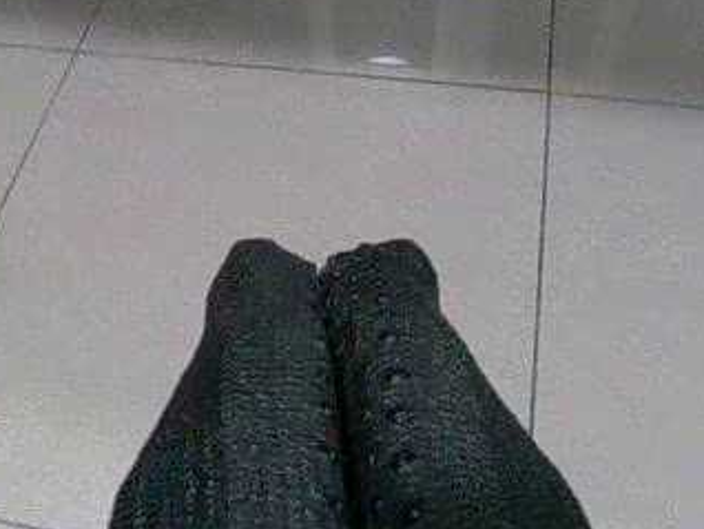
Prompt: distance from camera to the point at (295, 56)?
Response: Close to 0.989 m.

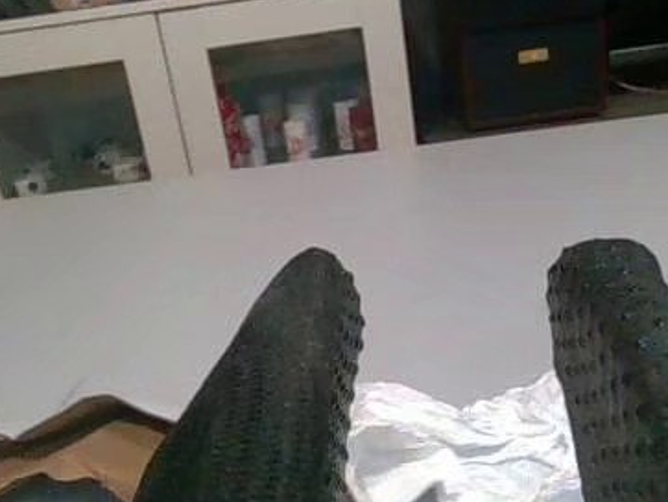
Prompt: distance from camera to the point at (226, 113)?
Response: Close to 1.131 m.

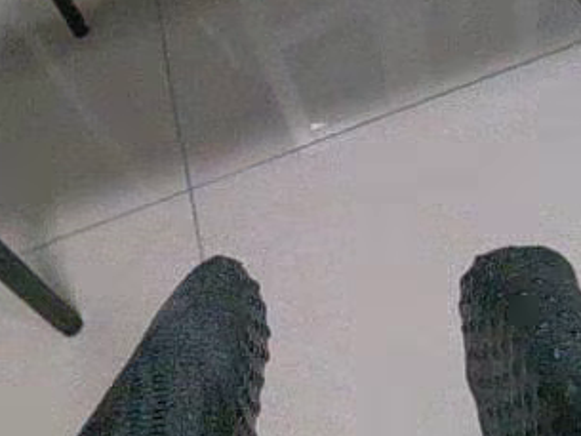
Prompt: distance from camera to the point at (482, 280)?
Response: Close to 0.093 m.

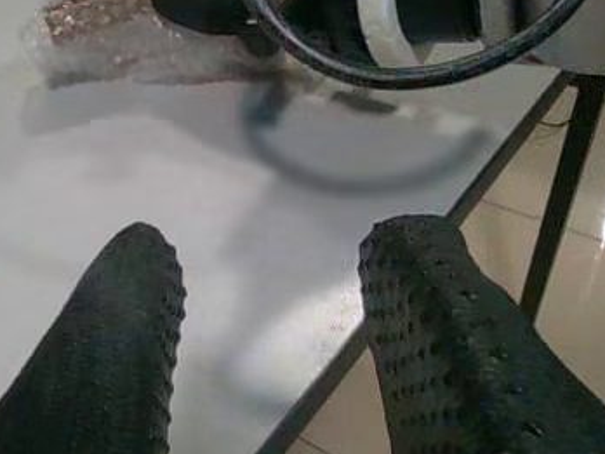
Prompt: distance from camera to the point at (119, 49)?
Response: Close to 0.296 m.

